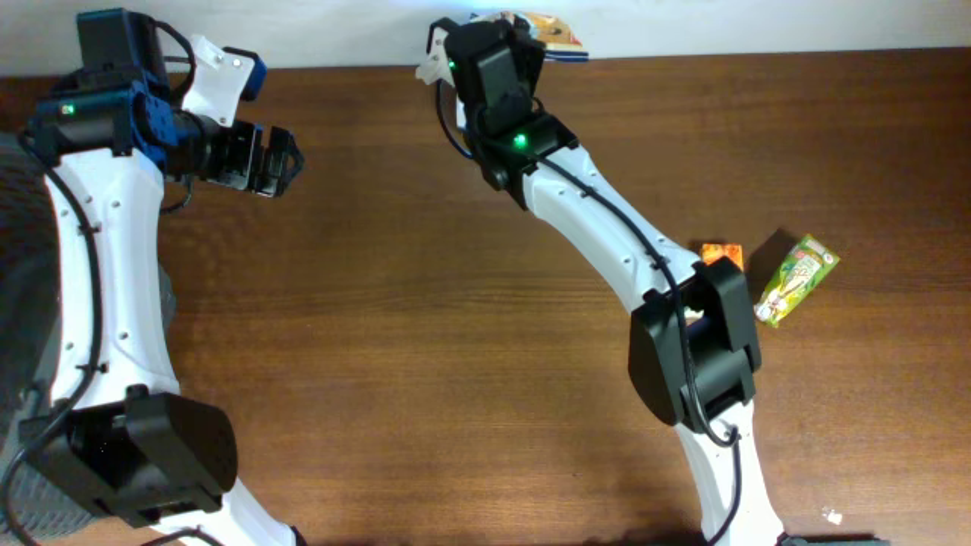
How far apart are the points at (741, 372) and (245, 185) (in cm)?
47.6
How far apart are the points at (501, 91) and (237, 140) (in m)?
0.254
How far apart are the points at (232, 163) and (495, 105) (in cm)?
25.6
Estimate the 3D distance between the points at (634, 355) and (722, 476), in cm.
14.6
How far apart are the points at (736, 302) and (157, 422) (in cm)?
41.3
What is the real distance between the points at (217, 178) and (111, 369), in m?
0.279
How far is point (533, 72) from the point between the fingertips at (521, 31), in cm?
10.3
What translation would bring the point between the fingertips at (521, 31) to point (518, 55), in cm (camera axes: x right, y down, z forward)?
-0.8, 5.7, -8.6
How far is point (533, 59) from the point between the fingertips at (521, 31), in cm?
10.6
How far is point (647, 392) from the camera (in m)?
0.588
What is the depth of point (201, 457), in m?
0.458
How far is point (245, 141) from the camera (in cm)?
65.5
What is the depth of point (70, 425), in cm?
45.7
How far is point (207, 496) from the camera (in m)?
0.487
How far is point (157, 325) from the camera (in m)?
0.477
